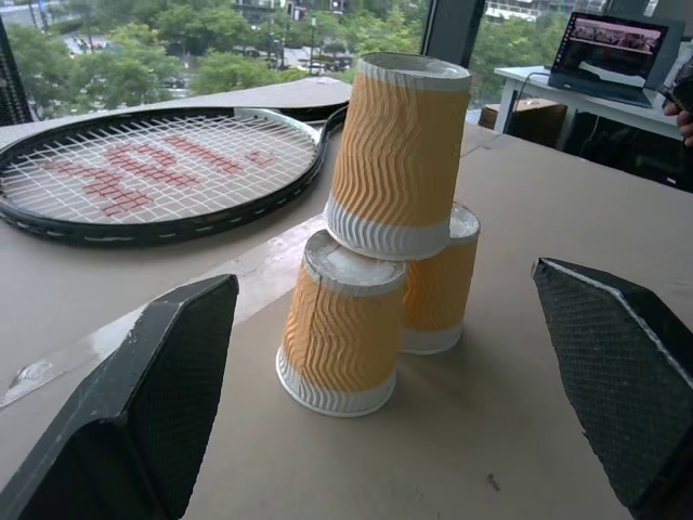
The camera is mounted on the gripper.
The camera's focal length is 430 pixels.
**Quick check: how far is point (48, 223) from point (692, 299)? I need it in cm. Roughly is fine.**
It comes to 52 cm.

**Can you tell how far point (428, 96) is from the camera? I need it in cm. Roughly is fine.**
The depth is 17 cm.

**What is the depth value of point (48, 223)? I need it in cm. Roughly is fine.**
Somewhere near 32 cm.

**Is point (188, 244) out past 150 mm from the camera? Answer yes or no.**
yes

